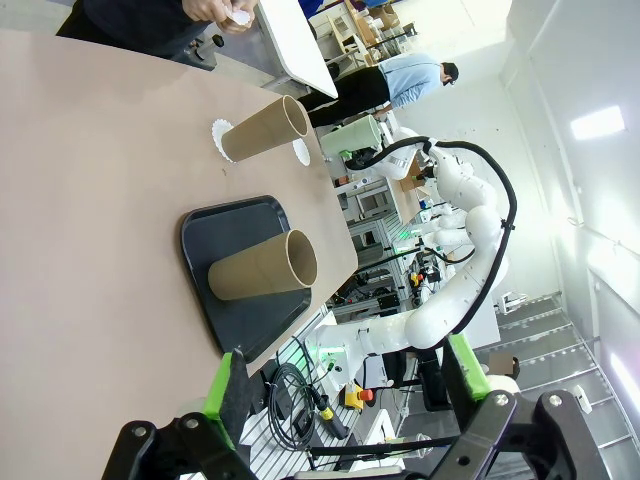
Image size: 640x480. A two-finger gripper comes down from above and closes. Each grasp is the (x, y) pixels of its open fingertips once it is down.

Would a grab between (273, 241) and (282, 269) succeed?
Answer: No

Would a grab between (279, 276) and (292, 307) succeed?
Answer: No

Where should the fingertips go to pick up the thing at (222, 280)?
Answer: [[269, 235], [289, 295]]

